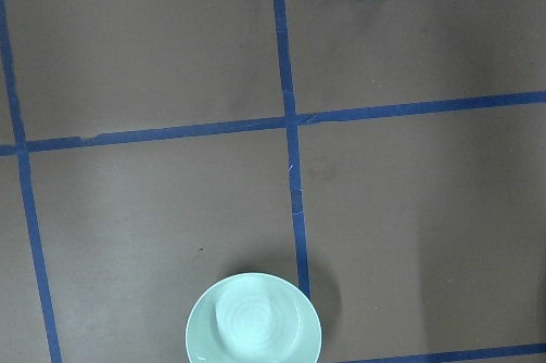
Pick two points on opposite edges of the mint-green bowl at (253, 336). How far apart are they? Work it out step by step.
True size ≈ 12.1 cm
Opposite edges: (185, 337), (321, 337)
Size in the image = 321 − 185 = 136 px
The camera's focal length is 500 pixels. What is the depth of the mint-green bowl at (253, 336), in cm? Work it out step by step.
Depth = focal length × true size / size in the image = 500 × 12.1 / 136 = 44.5 cm
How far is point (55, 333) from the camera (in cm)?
48.3
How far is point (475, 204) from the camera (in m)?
0.47
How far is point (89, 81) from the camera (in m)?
0.44
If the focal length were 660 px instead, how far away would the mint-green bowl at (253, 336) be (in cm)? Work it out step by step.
Depth = focal length × true size / size in the image = 660 × 12.1 / 136 = 58.7 cm
